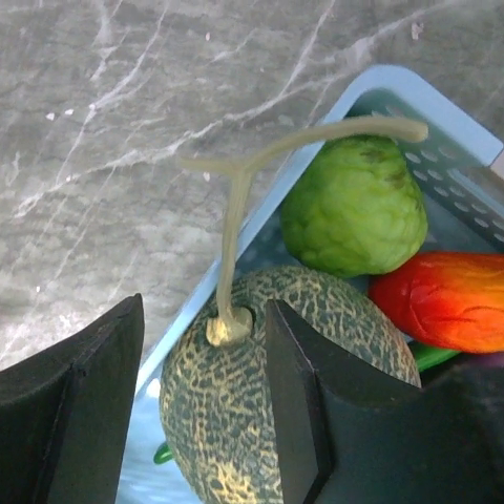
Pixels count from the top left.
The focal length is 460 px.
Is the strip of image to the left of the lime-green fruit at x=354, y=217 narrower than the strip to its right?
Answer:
No.
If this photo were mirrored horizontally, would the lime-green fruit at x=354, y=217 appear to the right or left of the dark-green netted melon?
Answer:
Left.
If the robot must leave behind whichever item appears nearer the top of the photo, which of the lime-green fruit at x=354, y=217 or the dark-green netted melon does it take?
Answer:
The dark-green netted melon.
